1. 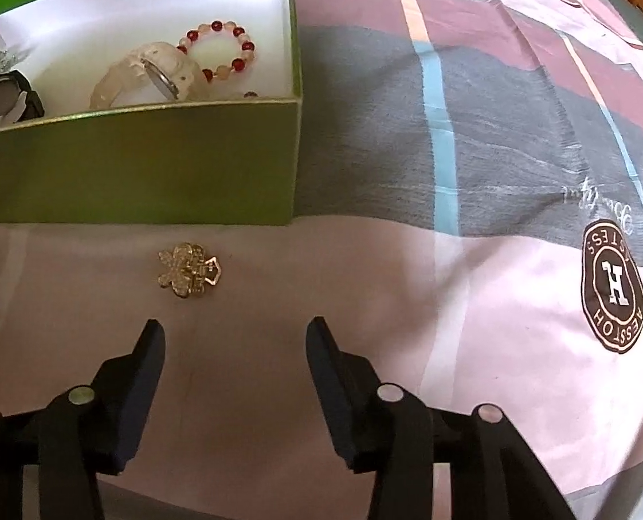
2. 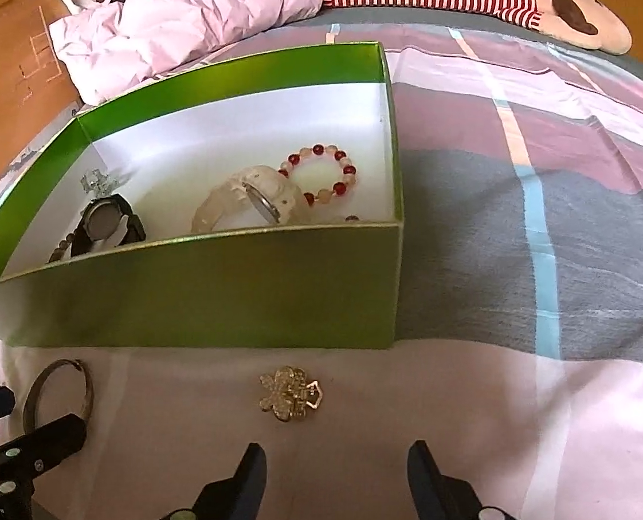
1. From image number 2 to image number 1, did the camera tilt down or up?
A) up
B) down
B) down
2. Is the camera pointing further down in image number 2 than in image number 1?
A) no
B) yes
A) no
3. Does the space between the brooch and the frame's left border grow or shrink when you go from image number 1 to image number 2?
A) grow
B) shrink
A) grow
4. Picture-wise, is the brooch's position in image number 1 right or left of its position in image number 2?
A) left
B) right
A) left
